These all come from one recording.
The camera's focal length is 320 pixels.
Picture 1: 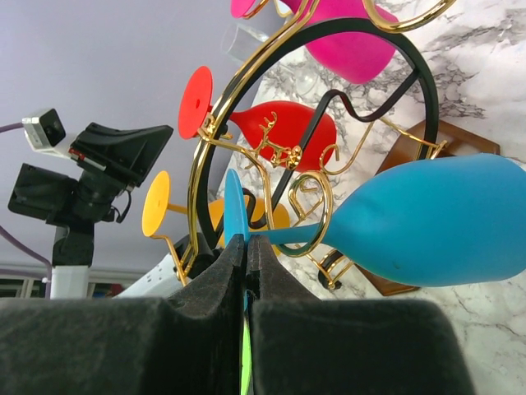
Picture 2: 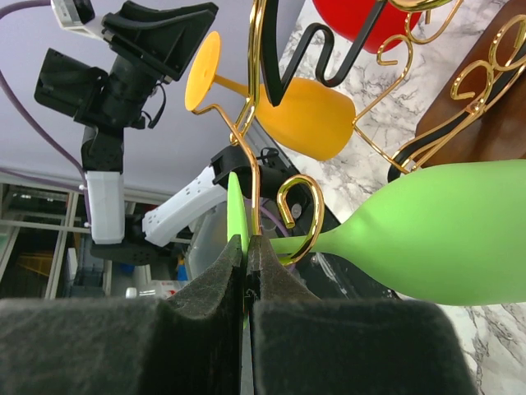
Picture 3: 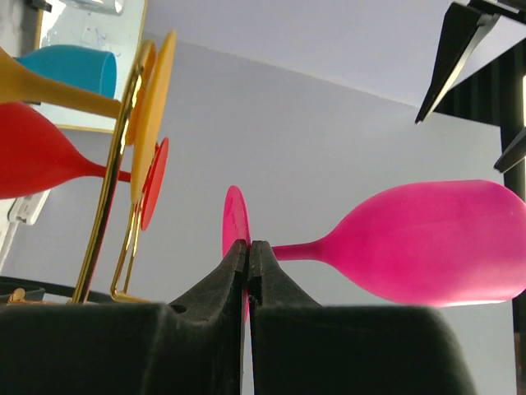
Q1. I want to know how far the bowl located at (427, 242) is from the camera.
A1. 0.171 m

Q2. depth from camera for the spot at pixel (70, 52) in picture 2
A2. 0.642 m

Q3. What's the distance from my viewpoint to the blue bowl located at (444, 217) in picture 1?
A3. 0.165 m

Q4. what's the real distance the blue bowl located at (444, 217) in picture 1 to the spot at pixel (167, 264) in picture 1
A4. 0.560 m

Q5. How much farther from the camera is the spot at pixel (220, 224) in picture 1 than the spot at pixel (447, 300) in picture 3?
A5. 0.107 m

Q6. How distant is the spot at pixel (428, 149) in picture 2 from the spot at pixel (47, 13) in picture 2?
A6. 0.694 m

